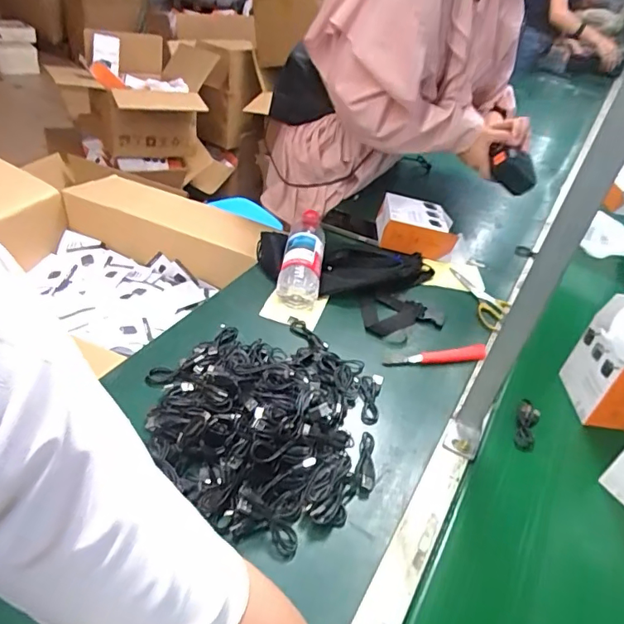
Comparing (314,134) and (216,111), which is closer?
(314,134)

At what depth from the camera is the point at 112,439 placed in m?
0.198

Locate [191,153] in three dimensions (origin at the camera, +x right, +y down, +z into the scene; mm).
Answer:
(-513, -676, 2141)

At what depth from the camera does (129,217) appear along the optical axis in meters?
1.058

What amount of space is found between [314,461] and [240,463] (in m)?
0.080

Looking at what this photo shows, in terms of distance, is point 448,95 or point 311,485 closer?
point 311,485

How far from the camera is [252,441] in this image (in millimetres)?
509

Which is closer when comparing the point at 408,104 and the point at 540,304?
the point at 540,304

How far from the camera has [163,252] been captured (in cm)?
105.4

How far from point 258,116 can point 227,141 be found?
0.300m

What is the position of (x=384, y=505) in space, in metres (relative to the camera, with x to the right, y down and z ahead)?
(0.078, 0.209, 0.544)

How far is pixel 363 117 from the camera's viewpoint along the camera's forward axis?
847 millimetres

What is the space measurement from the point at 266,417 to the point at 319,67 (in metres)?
0.668

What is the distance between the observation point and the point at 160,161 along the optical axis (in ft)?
6.688

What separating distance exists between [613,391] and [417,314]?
11.35 inches

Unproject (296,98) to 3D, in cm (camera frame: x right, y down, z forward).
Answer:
(-3.2, -44.1, 103.9)

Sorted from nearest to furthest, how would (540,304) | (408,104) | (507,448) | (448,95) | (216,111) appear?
(540,304)
(507,448)
(408,104)
(448,95)
(216,111)

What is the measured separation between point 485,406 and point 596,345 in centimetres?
19.1

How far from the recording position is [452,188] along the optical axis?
1.291m

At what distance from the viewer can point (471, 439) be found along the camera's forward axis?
0.620m

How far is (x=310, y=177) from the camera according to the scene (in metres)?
1.073

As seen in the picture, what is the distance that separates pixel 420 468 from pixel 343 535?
130 millimetres

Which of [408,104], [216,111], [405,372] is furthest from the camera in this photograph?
[216,111]
